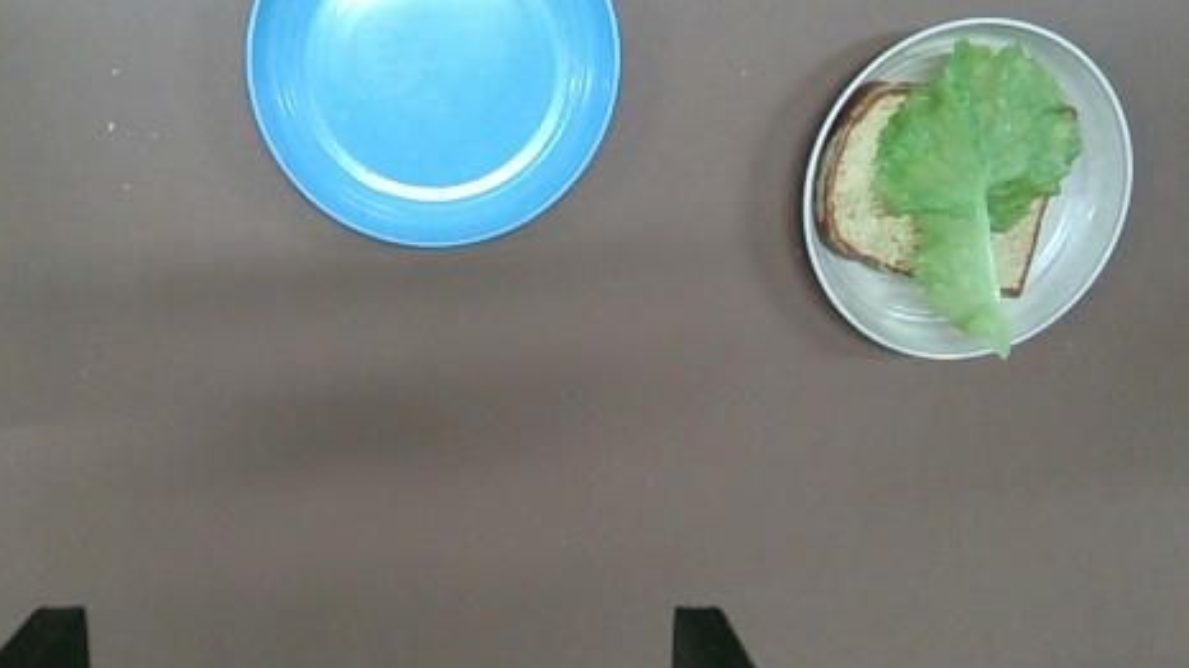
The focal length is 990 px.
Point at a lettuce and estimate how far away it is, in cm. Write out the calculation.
Position in the image: (981, 141)
Opposite edges: (926, 296), (1016, 46)
Size in pixels = √((1016 - 926)² + (296 - 46)²) = 266 px
Physical size ≈ 14.8 cm
Distance from the camera = focal length · physical size / size in pixels = 990 · 14.8 / 266 = 55.1 cm
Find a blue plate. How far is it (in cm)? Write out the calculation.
Position in the image: (435, 36)
Opposite edges: (248, 58), (618, 58)
Size in pixels = 618 - 248 = 370 px
Physical size ≈ 19.9 cm
Distance from the camera = focal length · physical size / size in pixels = 990 · 19.9 / 370 = 53.2 cm
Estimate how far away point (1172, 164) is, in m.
0.599
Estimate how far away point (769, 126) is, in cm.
57.5
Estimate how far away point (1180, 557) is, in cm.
65.6
